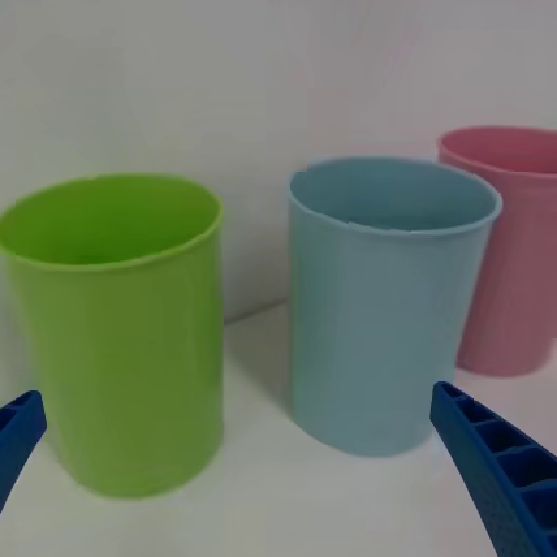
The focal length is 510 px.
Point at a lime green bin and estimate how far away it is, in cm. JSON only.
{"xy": [116, 327], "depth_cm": 32.9}
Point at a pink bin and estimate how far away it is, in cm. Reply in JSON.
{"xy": [513, 241], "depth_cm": 45.8}
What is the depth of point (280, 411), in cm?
50.1
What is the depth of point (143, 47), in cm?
43.6
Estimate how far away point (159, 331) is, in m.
0.343
